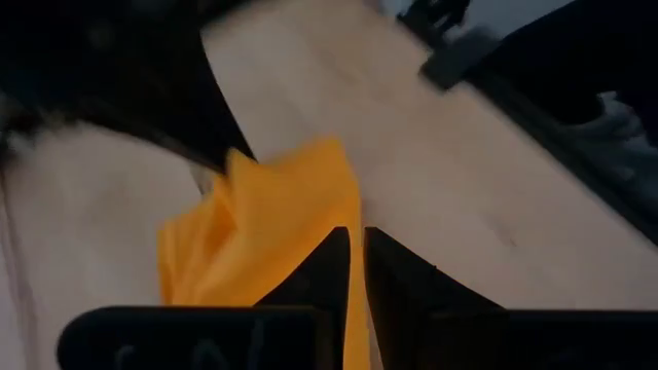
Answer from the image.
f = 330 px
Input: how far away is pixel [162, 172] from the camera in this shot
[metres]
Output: 0.245 m
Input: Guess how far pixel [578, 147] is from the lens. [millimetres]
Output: 203 mm
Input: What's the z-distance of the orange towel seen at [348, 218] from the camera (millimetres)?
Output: 198 mm
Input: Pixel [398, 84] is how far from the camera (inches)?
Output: 9.6 in
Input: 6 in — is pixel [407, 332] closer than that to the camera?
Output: Yes
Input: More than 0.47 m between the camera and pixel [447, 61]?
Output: No
